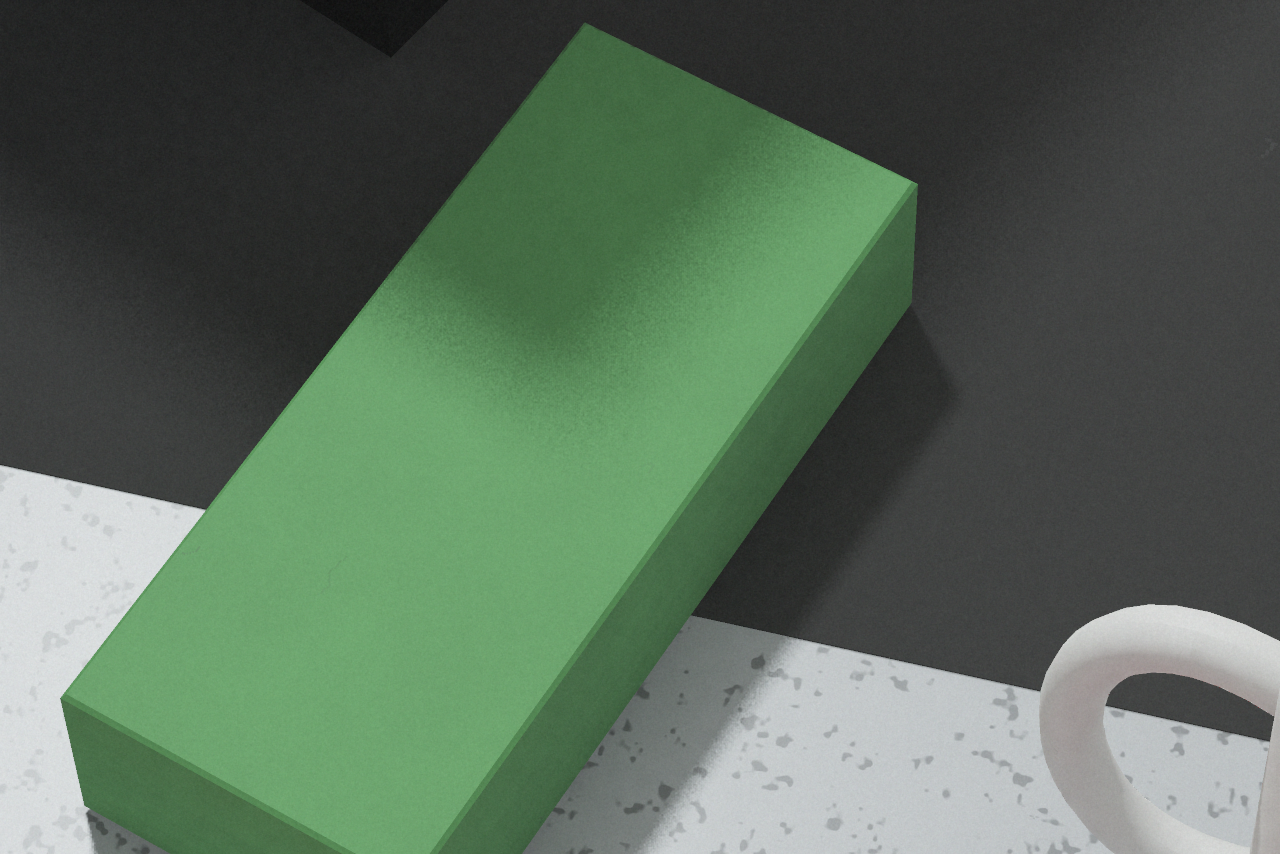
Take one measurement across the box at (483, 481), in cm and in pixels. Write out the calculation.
Actual size ≈ 7.4 cm
Opposite edges: (324, 358), (677, 631)
Size in pixels = sqrt((677 - 324)^2 + (631 - 358)^2) = 446 px
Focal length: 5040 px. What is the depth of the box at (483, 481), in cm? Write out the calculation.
Depth = focal length * actual size / size in pixels = 5040 * 7.4 / 446 = 83.6 cm
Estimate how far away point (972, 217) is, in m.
0.89
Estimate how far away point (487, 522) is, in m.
0.81
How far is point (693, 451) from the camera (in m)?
0.82
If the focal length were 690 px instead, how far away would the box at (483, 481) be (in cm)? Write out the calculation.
Depth = focal length * actual size / size in pixels = 690 * 7.4 / 446 = 11.4 cm
